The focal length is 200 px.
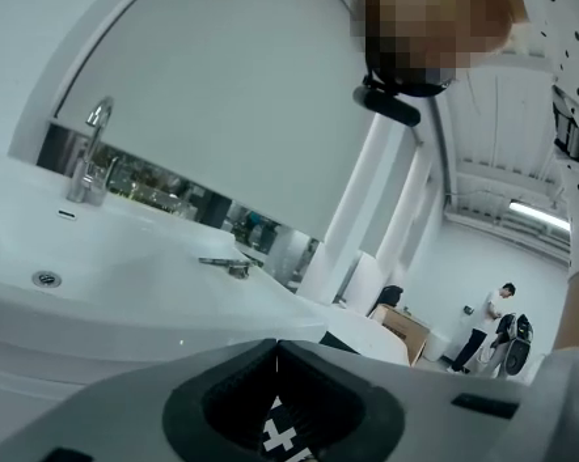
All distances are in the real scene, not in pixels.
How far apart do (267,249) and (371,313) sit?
55.67 inches

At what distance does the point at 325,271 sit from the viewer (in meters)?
1.363

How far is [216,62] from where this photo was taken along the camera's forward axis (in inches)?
25.21

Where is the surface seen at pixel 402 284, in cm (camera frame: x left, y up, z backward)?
(-175.3, -80.5, -279.1)

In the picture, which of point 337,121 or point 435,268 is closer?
point 337,121

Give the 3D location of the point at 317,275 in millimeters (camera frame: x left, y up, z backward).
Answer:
(-203, -316, -1387)

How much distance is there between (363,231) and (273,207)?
755 millimetres

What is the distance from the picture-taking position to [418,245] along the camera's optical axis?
2683mm

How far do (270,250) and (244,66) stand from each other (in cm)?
136.8

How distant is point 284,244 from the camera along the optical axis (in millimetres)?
1667

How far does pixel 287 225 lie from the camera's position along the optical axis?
115.1 cm

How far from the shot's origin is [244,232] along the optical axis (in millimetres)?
1509

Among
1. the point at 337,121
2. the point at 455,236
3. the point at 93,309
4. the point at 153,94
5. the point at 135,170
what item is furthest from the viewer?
the point at 455,236

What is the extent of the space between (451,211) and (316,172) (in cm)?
359.1

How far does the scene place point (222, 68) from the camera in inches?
26.11

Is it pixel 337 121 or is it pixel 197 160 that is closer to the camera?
pixel 197 160

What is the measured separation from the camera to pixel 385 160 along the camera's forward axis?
136.9 centimetres

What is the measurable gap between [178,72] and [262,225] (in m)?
1.189

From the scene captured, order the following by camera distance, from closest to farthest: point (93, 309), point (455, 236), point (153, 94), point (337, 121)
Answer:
point (93, 309)
point (153, 94)
point (337, 121)
point (455, 236)

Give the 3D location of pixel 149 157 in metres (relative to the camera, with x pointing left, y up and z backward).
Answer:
(0.504, 0.278, -0.609)

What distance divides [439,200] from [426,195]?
386 millimetres

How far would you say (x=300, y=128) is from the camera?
1006 millimetres

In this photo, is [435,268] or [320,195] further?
[435,268]
